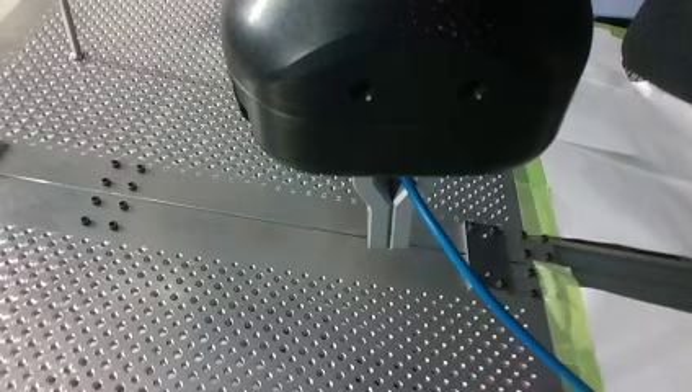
The distance between the lens and the spot at (648, 62) is 101.6cm.
The camera sees the spot at (354, 327) at a depth of 53.4cm.
The range from the camera to the spot at (576, 224) is 69.8cm.
